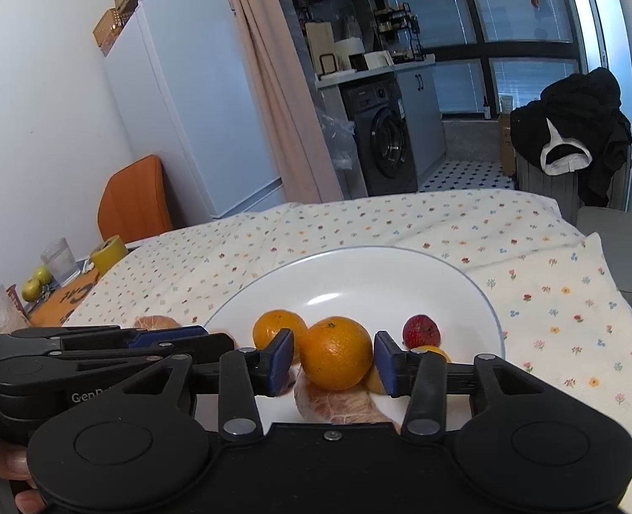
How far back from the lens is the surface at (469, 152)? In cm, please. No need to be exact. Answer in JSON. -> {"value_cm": 231}
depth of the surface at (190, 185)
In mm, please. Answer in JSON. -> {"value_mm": 1028}
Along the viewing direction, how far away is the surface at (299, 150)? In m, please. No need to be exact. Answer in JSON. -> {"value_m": 1.19}
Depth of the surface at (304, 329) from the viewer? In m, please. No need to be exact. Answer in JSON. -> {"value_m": 0.21}
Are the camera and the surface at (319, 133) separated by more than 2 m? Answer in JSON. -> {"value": false}
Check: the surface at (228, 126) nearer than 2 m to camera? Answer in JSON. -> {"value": true}
